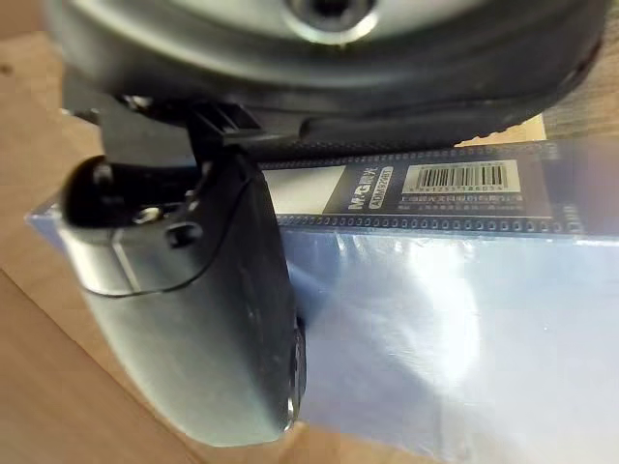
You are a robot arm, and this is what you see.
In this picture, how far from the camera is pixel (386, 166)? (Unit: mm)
roughly 106 millimetres
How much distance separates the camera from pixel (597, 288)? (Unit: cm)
roughly 7.0 centimetres
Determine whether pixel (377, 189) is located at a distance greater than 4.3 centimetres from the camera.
yes
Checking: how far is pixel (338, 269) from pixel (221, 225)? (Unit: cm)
roughly 4.7 centimetres
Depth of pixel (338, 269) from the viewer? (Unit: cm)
roughly 9.1 centimetres
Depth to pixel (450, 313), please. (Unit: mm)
roughly 88 millimetres
